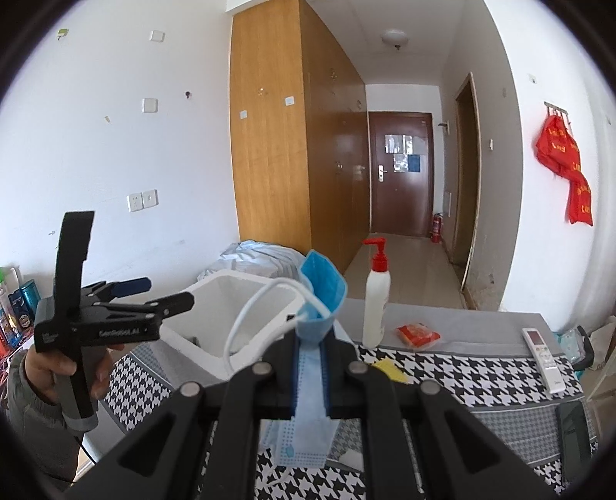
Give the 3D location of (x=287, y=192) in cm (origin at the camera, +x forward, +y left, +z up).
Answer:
(147.5, 13.9, 45.1)

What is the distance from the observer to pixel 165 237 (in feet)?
3.720

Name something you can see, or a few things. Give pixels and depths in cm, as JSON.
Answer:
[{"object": "face mask", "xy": [322, 285], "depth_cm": 10.1}]

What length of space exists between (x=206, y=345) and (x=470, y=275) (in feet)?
6.987

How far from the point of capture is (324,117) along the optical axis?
1.528 m

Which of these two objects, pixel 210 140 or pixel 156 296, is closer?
pixel 156 296

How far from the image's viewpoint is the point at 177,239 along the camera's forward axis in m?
1.217

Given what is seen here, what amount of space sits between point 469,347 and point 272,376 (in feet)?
1.477

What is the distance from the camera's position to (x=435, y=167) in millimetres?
3074

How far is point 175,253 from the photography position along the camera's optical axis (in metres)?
1.210

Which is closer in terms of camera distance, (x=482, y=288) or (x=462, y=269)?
(x=482, y=288)

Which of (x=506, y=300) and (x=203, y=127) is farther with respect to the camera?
(x=203, y=127)

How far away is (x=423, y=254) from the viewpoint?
9.436 feet

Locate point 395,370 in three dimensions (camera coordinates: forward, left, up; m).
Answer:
(0.333, -0.140, -0.174)

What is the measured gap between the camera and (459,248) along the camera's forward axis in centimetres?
237.2

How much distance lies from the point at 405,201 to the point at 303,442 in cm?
385.6

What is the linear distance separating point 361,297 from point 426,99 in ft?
10.654

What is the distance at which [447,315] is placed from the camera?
0.466 meters
